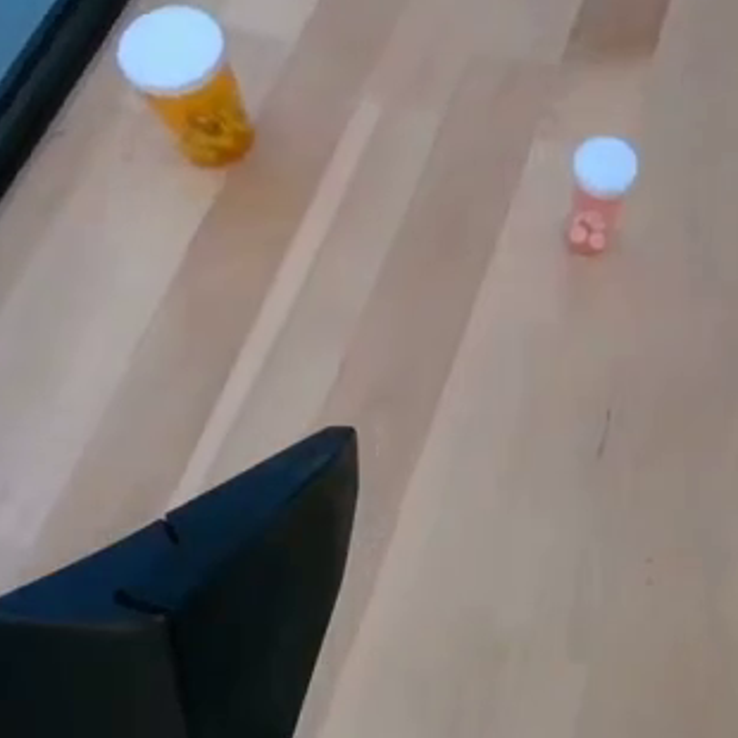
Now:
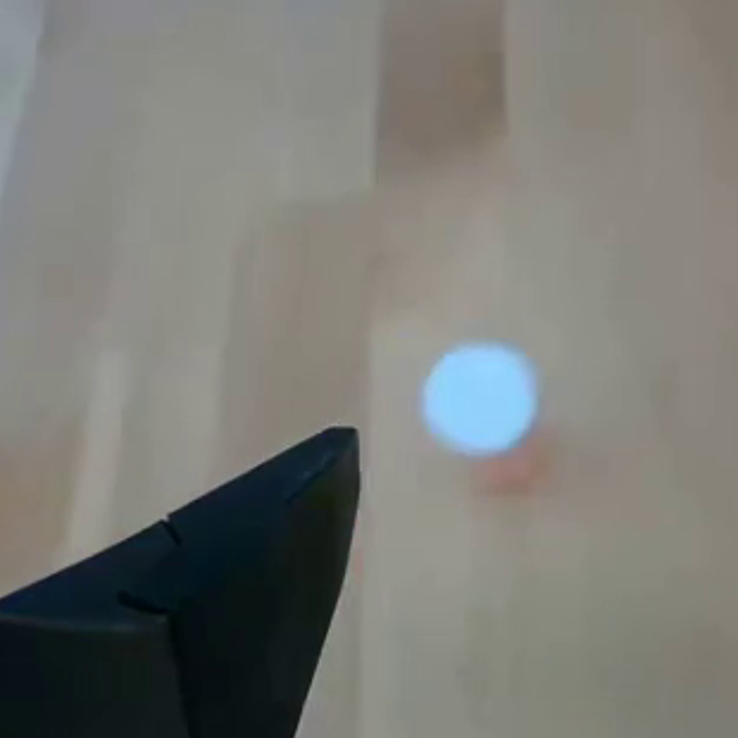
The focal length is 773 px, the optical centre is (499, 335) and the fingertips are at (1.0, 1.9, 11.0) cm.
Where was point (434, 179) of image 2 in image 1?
[596, 72]
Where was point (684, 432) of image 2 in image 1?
[701, 260]
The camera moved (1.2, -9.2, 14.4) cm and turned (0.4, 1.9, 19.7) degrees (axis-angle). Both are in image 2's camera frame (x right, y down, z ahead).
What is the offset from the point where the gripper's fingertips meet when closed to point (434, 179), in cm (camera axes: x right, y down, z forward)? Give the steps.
Match in image 1: (596, 72)
Lens distortion: small
Corrected for the turn = (596, 72) rotated by (-0.4, -1.9, -19.7) degrees = (477, 65)
Disparity in y = 65 - 179 = -114 px
Pixels from centre = 65 - 335 = -270 px
Depth = (focal length * move down - pixels from centre * move ahead) / disparity = (773 * (-9.2) - (-270) * 14.4) / (-114) = (-7111.6 - (-3888)) / (-114) = -3223.6 / (-114) = 28.3 cm
Right of the camera = (x - centre x) * depth / focal length = (434 - 499) * 28.3 / 773 = -2.4 cm
Down from the camera = (y - centre y) * depth / focal length = (179 - 335) * 28.3 / 773 = -5.7 cm
Offset = (right, down, depth) - fingertips = (-2.4, -5.7, 28.3) - (1.0, 1.9, 11.0) = (-3.4, -7.6, 17.3) cm
Is that point where the fingertips would close? no
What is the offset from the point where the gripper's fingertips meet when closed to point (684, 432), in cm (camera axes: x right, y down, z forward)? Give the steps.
Match in image 1: (701, 260)
Lens distortion: small
Corrected for the turn = (701, 260) rotated by (-0.4, -1.9, -19.7) degrees = (638, 207)
Disparity in y = 207 - 432 = -225 px
Pixels from centre = 207 - 335 = -128 px
Depth = (focal length * move down - pixels from centre * move ahead) / disparity = (773 * (-9.2) - (-128) * 14.4) / (-225) = (-7111.6 - (-1843.2)) / (-225) = -5268.4 / (-225) = 23.4 cm
Right of the camera = (x - centre x) * depth / focal length = (684 - 499) * 23.4 / 773 = 5.6 cm
Down from the camera = (y - centre y) * depth / focal length = (432 - 335) * 23.4 / 773 = 2.9 cm
Offset = (right, down, depth) - fingertips = (5.6, 2.9, 23.4) - (1.0, 1.9, 11.0) = (4.6, 1.0, 12.4) cm
Is that point where the fingertips would close? no
